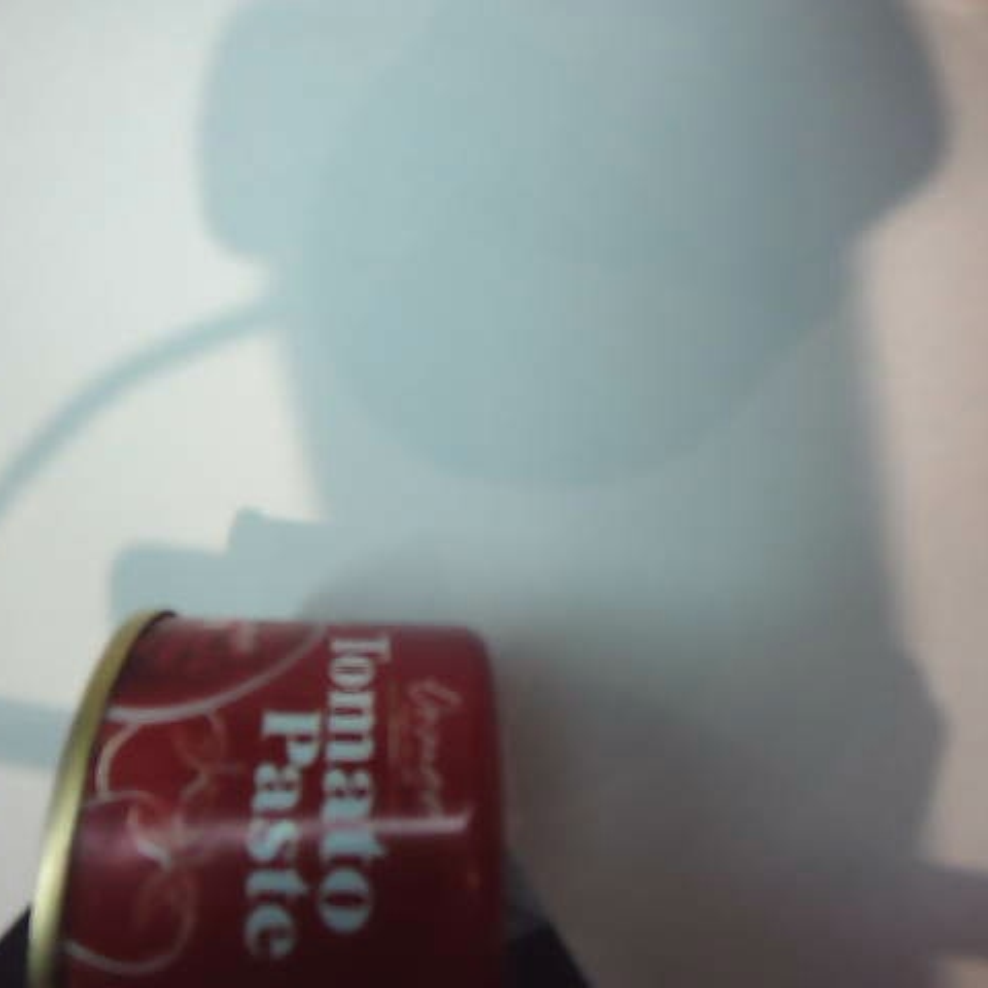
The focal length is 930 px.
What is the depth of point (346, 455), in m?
0.122
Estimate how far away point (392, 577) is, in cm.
12.4
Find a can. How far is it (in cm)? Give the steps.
Pixel: (274, 814)
Endpoints: (52, 799), (499, 799)
Size in the image = 499 - 52 = 447 px
Real size ≈ 3.7 cm
Distance from the camera = focal length × real size / size in the image = 930 × 3.7 / 447 = 7.7 cm
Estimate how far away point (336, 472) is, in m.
0.123
